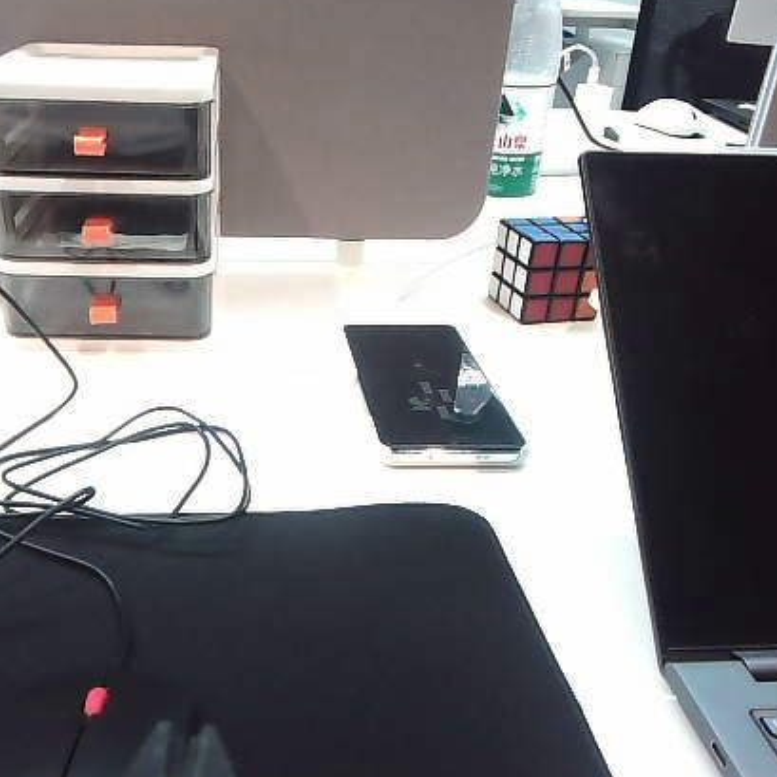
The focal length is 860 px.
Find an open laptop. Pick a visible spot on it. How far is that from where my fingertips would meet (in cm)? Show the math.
Where the fingertips would meet: pixel (188, 762), depth ≈ 9.6 cm
Open laptop: pixel (732, 394), depth ≈ 32.1 cm
Forward = object depth - fingertip depth = 32.1 - 9.6 = 22.5 cm
Right of the fingertips ≈ 18.0 cm
Down from the fingertips ≈ -4.9 cm
Distance = √(forward² + right² + down²) = √(22.5² + 18.0² + (-4.9)²) = 29.2 cm
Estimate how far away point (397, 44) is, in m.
0.600
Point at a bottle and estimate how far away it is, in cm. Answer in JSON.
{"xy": [521, 86], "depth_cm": 73.2}
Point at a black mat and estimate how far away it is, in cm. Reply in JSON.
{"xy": [223, 675], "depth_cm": 29.9}
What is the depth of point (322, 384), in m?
0.506
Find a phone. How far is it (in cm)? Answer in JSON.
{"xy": [434, 394], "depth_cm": 47.8}
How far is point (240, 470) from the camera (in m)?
0.422
